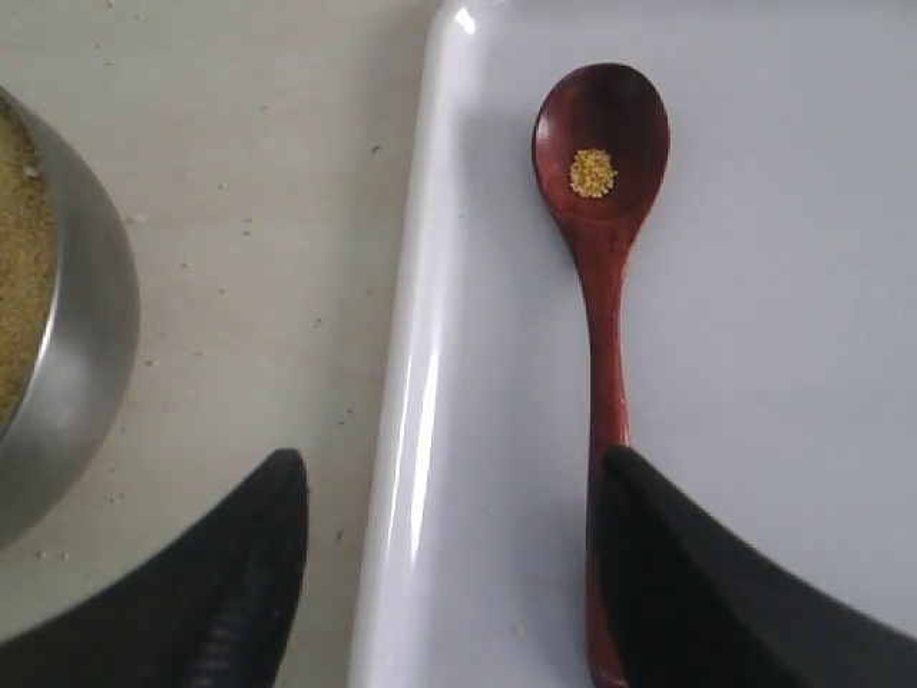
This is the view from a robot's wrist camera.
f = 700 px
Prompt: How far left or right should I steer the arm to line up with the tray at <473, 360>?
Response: 7 mm right

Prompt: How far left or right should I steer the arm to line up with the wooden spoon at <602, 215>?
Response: 47 mm right

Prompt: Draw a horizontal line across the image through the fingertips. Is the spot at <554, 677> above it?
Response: no

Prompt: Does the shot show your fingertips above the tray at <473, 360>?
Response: no

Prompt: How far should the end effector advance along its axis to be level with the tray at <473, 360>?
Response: about 99 mm

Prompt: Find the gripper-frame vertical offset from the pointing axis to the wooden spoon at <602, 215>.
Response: 24 mm up

